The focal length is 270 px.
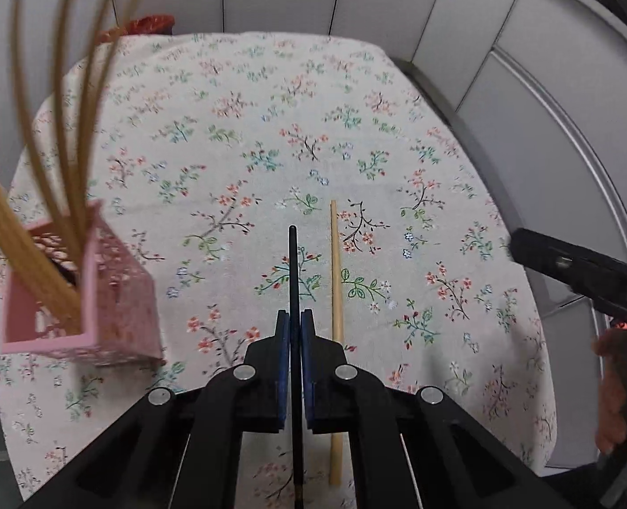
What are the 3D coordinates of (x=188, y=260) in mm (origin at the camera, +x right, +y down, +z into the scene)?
(-100, 5, 204)

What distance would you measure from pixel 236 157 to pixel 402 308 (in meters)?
0.211

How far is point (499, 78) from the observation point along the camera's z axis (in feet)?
1.823

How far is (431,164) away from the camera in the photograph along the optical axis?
29.7 centimetres

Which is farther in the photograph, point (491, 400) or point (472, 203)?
point (472, 203)

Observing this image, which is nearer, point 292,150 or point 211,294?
point 211,294

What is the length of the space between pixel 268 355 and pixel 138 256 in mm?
178

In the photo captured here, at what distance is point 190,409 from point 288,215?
19.1 cm

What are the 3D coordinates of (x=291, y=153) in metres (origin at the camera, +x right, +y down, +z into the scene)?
(-0.022, -0.104, 0.267)

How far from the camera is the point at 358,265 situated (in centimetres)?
22.5

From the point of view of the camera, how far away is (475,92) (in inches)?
26.77

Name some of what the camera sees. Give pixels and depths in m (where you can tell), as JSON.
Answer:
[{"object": "light wooden chopstick", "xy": [336, 314], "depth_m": 0.204}, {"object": "pink perforated holder", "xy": [92, 305], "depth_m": 0.086}, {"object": "black chopstick", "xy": [294, 279]}]

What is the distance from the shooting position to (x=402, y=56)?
3.027 feet

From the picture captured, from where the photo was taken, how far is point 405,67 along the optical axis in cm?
98.1

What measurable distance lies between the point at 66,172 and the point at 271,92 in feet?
0.971

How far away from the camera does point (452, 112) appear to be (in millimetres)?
826

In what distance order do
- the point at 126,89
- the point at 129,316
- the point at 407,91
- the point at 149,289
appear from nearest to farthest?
the point at 129,316 < the point at 149,289 < the point at 126,89 < the point at 407,91

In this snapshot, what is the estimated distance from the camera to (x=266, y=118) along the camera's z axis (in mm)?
285
